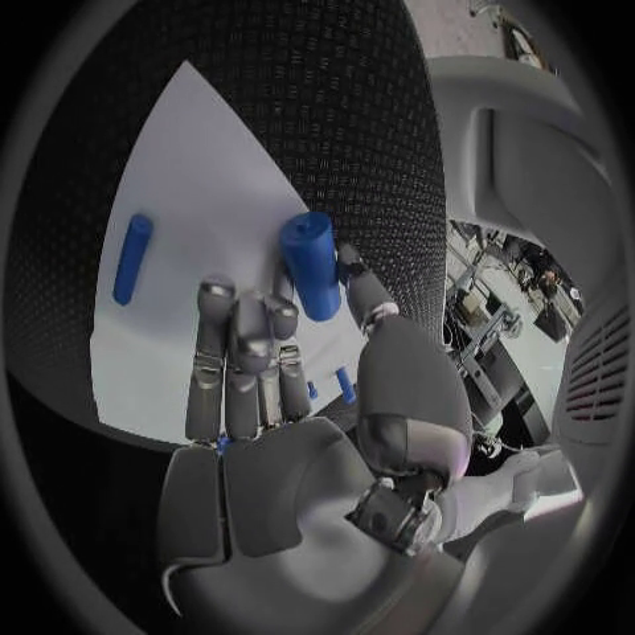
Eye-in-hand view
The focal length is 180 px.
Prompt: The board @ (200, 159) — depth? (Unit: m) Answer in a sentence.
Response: It's roughly 0.072m from the lens.

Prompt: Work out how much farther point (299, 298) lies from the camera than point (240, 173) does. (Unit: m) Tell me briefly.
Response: Around 0.059m deeper.

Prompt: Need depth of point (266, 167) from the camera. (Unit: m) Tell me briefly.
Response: Somewhere near 0.090m.

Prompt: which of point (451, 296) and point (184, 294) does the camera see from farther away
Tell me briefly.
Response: point (451, 296)

